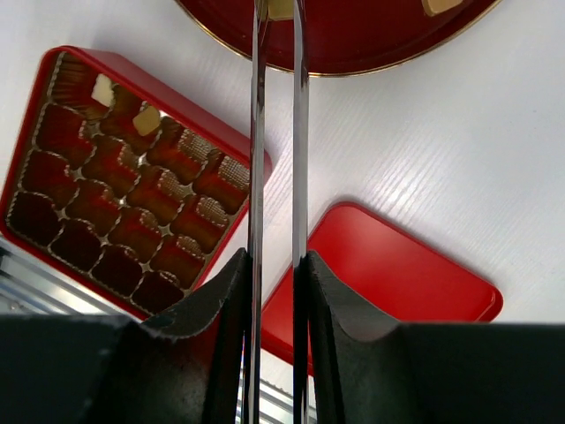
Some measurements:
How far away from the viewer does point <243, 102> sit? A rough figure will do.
The distance between the camera and point <243, 102> comes out to 29 cm.
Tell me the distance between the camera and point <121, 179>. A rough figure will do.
Point <121, 179> lies at roughly 31 cm from the camera.
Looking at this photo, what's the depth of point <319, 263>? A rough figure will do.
In this image, the depth of point <319, 263> is roughly 12 cm.
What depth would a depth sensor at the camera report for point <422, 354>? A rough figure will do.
Point <422, 354> appears at a camera distance of 3 cm.
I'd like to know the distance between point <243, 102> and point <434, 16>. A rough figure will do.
The actual distance between point <243, 102> and point <434, 16> is close to 16 cm.
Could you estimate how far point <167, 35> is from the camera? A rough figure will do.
Point <167, 35> sits 28 cm from the camera.
